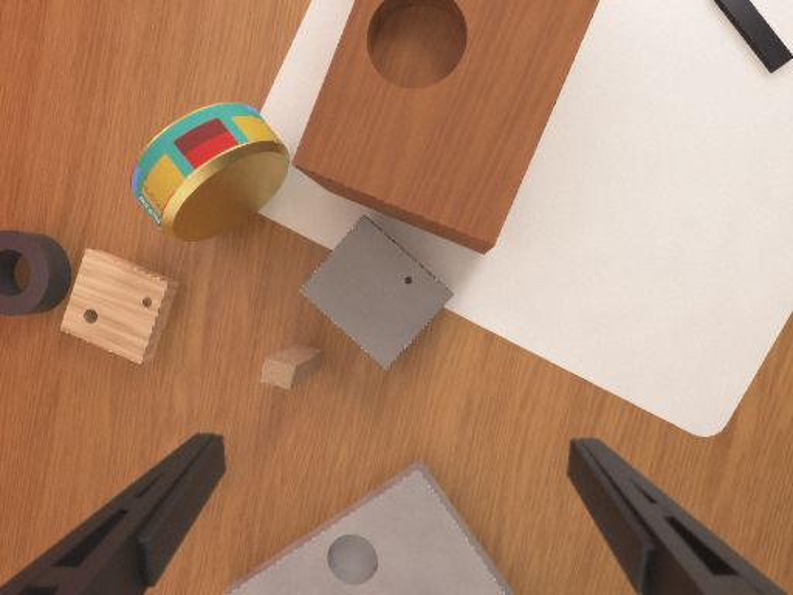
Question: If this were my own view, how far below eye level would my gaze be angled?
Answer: 83 degrees

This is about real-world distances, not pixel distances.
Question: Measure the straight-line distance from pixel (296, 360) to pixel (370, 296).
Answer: 58mm

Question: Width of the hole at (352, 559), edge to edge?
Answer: 33mm

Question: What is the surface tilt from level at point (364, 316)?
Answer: 0 degrees

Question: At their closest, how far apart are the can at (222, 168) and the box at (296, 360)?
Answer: 85mm

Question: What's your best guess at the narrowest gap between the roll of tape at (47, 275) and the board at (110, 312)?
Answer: 13mm

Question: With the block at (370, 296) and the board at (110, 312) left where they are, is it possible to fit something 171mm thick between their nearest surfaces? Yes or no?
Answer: no

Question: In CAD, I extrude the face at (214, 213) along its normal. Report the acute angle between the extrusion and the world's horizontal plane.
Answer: 0 degrees

